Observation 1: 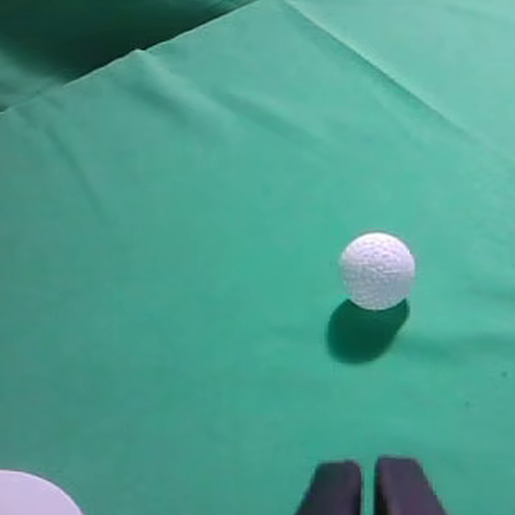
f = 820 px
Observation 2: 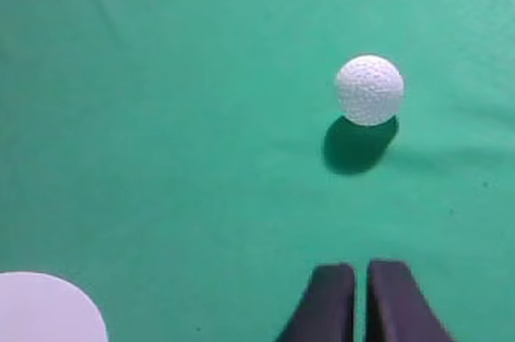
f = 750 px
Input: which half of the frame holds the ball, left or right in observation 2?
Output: Right.
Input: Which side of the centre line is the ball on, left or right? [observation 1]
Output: Right.
